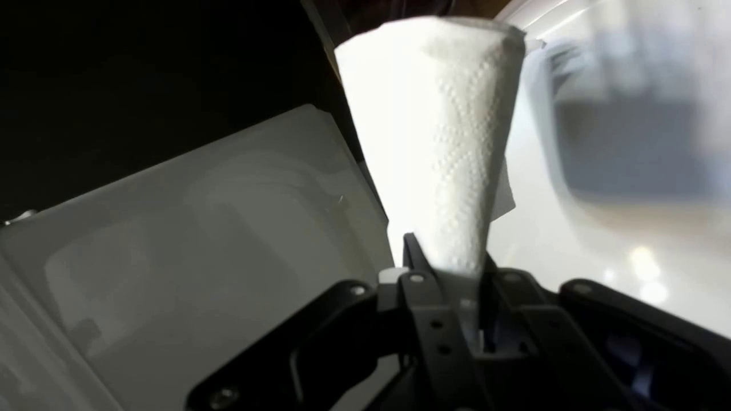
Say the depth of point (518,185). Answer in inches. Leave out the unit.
14.7

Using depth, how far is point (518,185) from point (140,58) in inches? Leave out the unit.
19.6

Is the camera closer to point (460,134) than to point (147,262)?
Yep

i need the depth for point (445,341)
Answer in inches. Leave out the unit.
3.6

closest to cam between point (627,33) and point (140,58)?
point (627,33)

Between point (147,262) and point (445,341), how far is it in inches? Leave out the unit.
11.2

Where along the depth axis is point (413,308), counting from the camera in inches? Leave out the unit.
4.2

